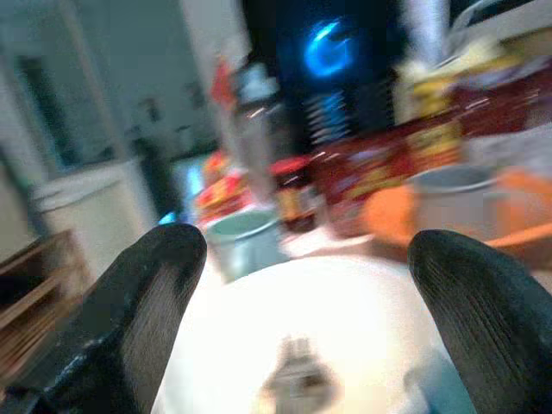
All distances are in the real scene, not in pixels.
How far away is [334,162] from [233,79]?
8.39 inches

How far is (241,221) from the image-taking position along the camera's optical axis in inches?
16.51

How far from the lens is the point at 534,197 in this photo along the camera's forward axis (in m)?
0.33

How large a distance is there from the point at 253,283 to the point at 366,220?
158 mm

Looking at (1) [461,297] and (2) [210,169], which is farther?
(2) [210,169]

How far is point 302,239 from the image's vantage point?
1.643ft

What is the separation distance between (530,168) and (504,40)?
9.42 inches

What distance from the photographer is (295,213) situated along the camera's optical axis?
514mm

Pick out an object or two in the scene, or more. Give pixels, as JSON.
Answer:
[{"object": "fork", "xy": [297, 375]}]

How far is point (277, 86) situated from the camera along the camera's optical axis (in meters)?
0.58

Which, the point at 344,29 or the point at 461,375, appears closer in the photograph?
the point at 461,375

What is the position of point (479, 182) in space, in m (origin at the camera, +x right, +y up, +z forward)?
(0.193, 0.023, 0.340)

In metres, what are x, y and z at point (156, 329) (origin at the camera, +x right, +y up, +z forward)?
(-0.025, -0.025, 0.072)

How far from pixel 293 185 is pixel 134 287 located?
0.44 metres

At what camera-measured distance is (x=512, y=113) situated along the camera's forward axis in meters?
0.40

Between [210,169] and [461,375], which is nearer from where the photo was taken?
[461,375]

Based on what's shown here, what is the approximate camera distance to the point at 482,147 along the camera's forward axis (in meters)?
0.42

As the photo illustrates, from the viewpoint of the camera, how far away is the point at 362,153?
1.449 feet
